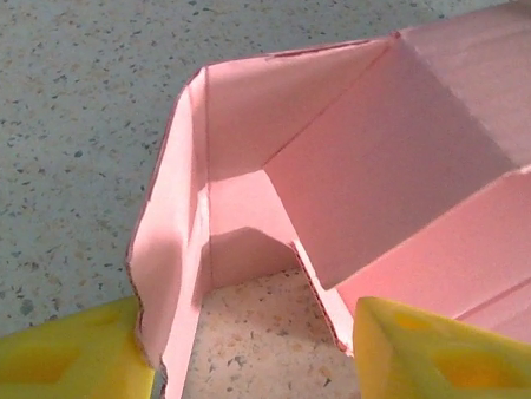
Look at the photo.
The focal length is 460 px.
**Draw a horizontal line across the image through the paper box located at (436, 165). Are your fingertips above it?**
no

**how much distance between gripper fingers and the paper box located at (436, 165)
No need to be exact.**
2 inches

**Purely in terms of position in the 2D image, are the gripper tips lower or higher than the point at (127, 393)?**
higher

